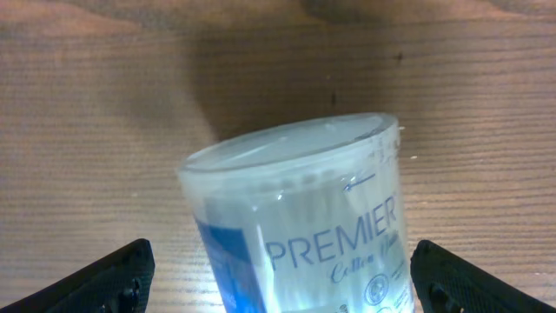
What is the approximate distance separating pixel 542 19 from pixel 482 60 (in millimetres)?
32

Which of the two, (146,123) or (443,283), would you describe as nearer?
(443,283)

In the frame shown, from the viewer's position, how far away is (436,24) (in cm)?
13.7

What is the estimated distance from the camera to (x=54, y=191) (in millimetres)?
151

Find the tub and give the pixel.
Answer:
(304, 209)

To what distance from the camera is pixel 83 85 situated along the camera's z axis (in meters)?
0.141

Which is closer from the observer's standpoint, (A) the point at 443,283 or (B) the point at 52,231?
(A) the point at 443,283

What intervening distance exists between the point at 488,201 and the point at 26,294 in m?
0.269

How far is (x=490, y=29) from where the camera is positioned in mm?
137

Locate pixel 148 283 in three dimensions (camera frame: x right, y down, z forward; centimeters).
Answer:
(-4.6, 4.5, 9.9)

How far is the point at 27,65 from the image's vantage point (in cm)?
13.9

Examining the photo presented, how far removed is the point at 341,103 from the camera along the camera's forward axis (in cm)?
14.4

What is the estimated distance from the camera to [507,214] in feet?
0.511

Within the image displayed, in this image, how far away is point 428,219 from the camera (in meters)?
0.156

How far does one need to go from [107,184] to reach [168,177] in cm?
3.4

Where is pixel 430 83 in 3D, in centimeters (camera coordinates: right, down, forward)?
(7.6, -3.7, 14.2)

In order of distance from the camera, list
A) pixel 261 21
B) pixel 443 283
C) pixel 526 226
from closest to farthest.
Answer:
pixel 443 283 < pixel 261 21 < pixel 526 226

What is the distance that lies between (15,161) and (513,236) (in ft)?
0.907
